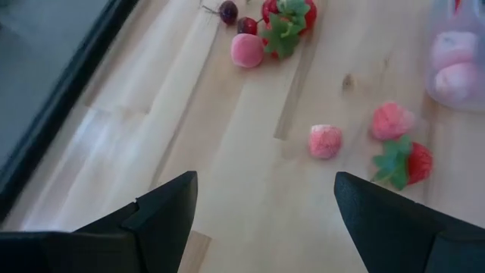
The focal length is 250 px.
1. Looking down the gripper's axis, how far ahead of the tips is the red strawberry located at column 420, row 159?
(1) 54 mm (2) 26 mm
(1)
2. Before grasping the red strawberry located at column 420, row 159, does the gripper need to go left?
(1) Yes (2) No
(2)
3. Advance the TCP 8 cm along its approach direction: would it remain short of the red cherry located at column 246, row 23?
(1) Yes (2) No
(1)
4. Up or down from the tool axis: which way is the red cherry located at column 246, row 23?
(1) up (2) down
(1)
